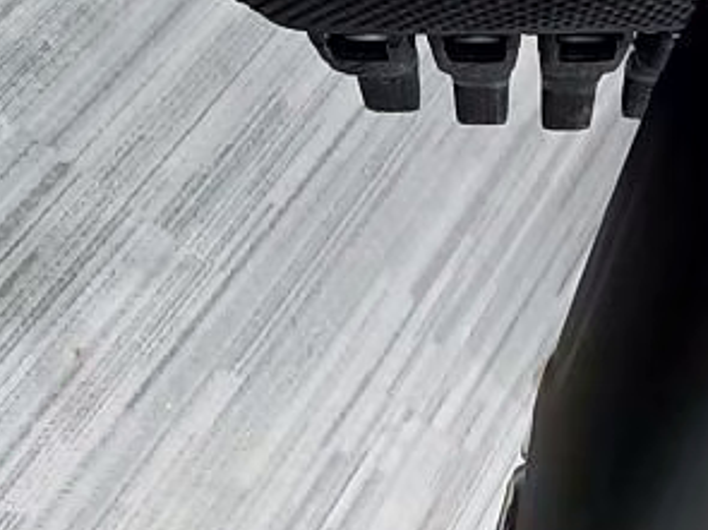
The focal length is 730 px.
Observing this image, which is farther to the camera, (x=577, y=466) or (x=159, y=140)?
(x=159, y=140)

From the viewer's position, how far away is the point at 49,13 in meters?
0.637

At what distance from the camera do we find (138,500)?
843mm

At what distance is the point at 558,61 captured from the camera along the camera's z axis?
0.133 m

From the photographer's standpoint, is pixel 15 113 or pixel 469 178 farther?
pixel 469 178

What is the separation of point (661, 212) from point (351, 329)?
891mm

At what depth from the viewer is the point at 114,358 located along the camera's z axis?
30.45 inches

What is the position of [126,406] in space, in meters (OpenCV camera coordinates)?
(-0.209, 0.130, 0.798)

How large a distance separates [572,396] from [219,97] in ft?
2.306

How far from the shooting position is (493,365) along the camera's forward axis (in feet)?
3.870

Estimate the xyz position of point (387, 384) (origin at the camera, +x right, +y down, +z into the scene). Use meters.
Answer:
(0.049, 0.159, 1.024)

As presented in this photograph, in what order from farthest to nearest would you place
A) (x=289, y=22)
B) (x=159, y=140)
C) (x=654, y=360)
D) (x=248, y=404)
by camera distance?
1. (x=248, y=404)
2. (x=159, y=140)
3. (x=289, y=22)
4. (x=654, y=360)

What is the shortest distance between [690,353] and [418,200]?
0.892 metres

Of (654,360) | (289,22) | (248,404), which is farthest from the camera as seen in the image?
(248,404)

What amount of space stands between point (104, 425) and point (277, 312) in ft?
0.626

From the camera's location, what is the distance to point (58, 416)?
0.760 m

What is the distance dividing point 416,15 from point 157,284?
70.7 centimetres

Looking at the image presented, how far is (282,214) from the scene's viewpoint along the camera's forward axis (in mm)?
833

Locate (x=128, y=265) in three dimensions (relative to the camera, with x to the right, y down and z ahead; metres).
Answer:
(-0.200, -0.005, 0.750)

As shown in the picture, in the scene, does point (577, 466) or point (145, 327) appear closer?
point (577, 466)

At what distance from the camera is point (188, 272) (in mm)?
790

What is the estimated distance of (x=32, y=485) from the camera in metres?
0.765

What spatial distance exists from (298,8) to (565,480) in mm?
69
